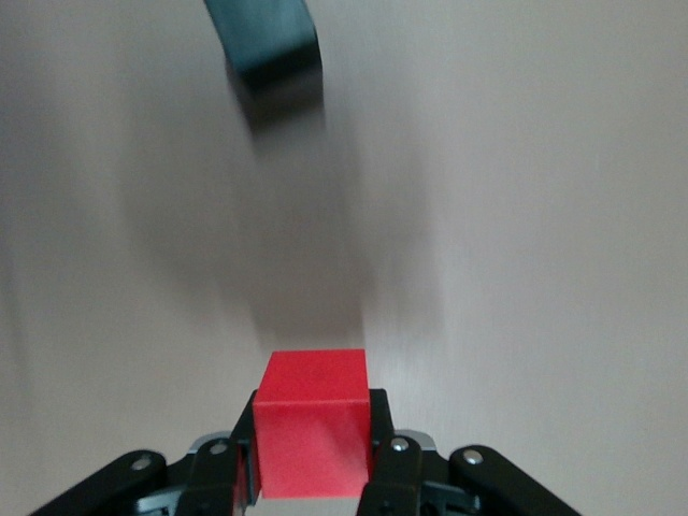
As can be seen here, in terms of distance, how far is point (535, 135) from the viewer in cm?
18.5

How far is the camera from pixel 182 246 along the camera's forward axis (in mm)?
191

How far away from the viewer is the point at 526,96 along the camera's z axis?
184 millimetres

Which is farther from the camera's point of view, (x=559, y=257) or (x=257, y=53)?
(x=559, y=257)

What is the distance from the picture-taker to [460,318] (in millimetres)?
194

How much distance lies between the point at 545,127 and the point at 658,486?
18.2 cm

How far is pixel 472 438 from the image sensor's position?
0.655 ft

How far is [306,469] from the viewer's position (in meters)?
0.118

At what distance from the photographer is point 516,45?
0.594 ft

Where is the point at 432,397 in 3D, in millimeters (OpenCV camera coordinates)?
(41, 66, 198)

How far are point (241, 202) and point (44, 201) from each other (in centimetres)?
9.1

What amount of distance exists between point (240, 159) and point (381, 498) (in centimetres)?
14.8

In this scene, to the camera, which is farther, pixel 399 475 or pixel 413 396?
pixel 413 396

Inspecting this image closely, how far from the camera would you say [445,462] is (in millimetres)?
114

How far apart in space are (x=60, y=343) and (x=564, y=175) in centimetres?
24.8

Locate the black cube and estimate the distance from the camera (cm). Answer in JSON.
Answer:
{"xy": [273, 48], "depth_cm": 14.6}

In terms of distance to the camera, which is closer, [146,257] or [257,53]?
[257,53]

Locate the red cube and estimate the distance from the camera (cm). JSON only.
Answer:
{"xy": [314, 428], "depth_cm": 11.7}

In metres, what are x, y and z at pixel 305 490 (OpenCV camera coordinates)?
(-0.012, 0.067, 0.119)
